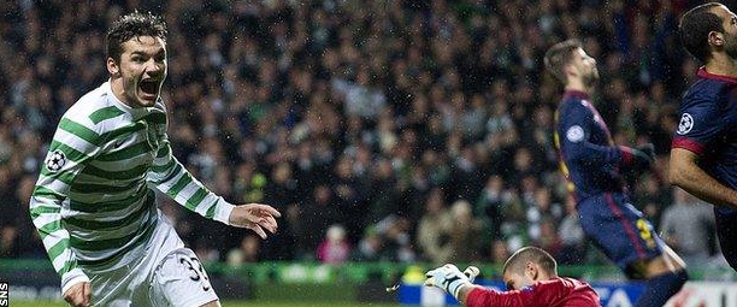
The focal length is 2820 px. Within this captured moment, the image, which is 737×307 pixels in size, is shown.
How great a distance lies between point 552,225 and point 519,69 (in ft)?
13.5

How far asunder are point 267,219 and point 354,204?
53.0 feet

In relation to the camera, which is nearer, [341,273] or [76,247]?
[76,247]

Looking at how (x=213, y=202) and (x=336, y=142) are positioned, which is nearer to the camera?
(x=213, y=202)

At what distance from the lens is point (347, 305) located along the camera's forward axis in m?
27.4

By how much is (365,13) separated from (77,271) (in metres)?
22.8

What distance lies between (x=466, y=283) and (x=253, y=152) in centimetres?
1877

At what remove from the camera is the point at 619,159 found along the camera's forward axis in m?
17.1

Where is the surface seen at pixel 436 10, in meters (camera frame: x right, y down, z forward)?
(0.80, -1.68, 33.09)

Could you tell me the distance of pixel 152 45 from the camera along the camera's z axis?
40.5ft

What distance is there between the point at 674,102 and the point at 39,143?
792cm

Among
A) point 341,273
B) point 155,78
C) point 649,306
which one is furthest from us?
point 341,273

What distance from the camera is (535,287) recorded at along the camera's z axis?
1184cm

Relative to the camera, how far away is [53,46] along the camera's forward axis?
3603cm

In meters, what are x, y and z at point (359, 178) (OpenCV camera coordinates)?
(-0.09, 0.26, 29.45)

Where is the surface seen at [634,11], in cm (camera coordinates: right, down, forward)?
(296, -158, 3137)

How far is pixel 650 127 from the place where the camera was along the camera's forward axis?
2845 cm

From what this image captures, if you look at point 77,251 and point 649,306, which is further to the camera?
point 649,306

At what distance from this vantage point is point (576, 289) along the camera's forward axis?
39.2 ft

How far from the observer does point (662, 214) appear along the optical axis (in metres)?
26.0

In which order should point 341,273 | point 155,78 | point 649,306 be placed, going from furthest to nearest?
point 341,273
point 649,306
point 155,78

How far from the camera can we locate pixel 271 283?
1131 inches

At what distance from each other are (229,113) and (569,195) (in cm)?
612
